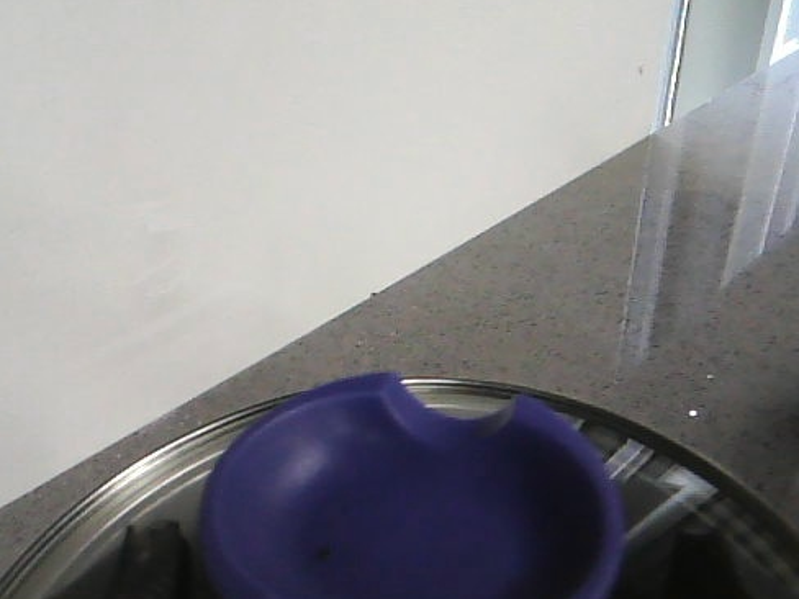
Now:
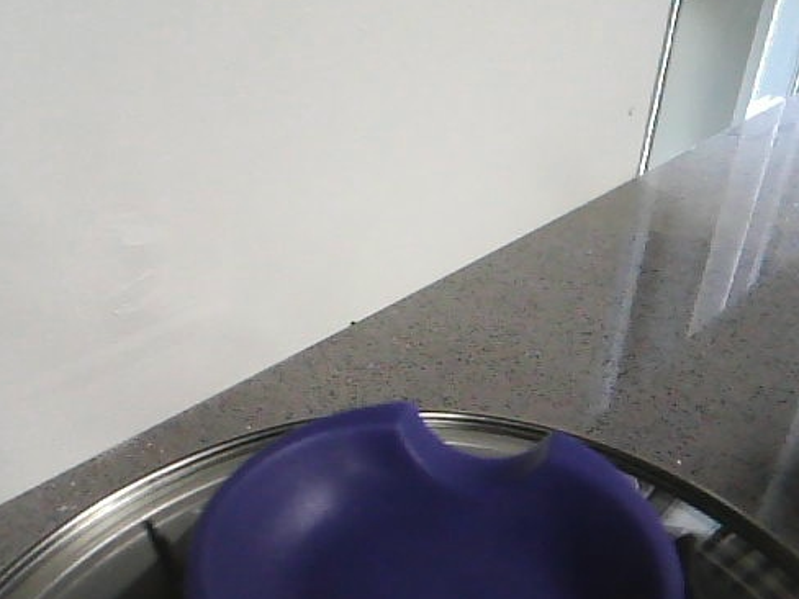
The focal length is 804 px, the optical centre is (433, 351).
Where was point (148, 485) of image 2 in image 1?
[175, 449]
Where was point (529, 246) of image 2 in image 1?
[544, 209]
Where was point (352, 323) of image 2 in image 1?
[373, 294]
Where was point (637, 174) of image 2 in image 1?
[651, 131]
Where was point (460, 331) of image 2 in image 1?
[478, 296]
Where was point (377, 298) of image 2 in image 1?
[396, 269]
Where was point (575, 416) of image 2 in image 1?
[591, 373]
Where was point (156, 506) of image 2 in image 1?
[184, 467]
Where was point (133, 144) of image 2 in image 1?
[153, 135]
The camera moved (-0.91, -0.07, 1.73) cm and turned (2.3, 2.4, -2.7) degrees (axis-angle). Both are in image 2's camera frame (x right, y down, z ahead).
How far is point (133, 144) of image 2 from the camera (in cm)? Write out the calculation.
Same point in image 1: (153, 135)
Lens distortion: small
With the camera's turn undone = (153, 135) rotated by (-2.3, -2.4, 2.7) degrees = (128, 152)
Shift in y = 152 - 144 = 8 px, too small to triangulate
Depth ≈ 33.0 cm
